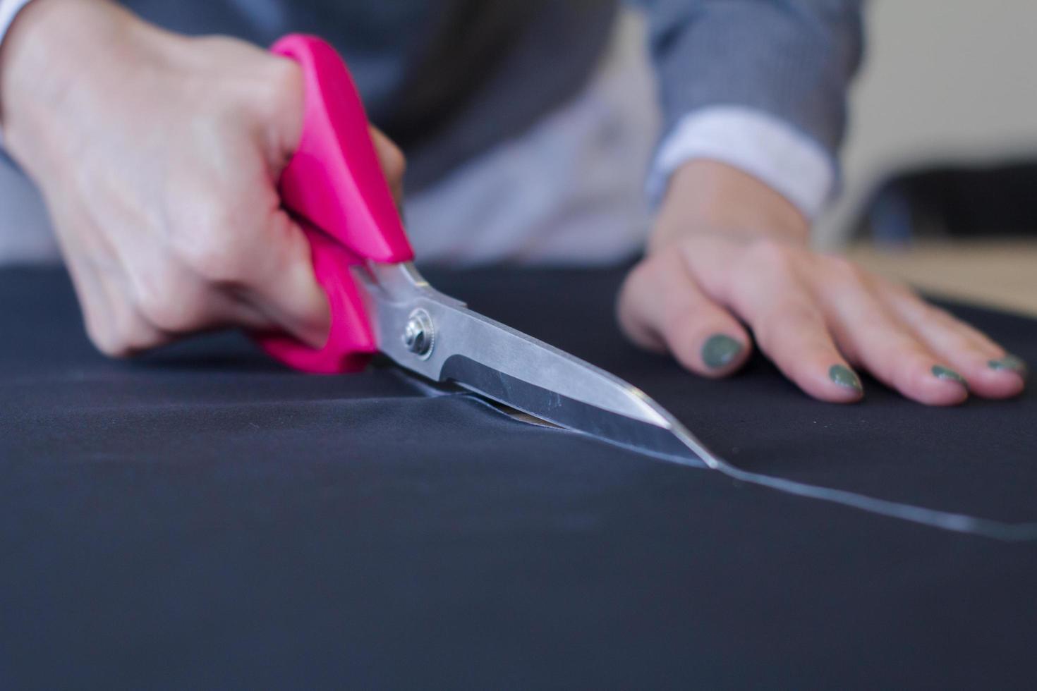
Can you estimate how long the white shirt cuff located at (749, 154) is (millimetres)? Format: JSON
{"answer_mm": 77}
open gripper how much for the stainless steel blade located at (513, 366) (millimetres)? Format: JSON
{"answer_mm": 20}
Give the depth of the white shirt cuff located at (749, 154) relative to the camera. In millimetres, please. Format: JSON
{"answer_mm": 641}
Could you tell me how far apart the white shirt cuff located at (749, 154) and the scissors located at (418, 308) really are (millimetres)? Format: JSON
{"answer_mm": 238}
